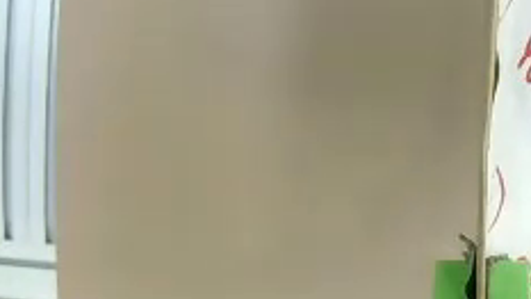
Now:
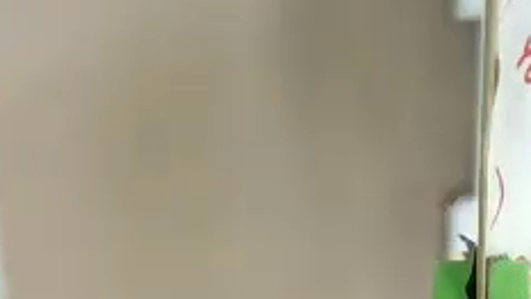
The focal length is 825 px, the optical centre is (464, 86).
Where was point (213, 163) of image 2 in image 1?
[320, 16]
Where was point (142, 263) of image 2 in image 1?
[225, 127]
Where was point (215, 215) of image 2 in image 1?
[316, 77]
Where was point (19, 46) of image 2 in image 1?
out of view
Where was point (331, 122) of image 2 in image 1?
out of view
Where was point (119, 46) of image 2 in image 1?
out of view
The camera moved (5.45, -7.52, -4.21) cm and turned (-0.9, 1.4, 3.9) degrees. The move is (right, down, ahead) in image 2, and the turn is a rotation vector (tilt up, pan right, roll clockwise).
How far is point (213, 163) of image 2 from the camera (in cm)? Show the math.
In image 1: (320, 16)
Lens distortion: too large to triangulate
Depth by eye ≈ 42.7 cm
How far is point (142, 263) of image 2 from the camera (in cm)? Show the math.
In image 1: (225, 127)
Lens distortion: too large to triangulate
Depth by eye ≈ 42.3 cm
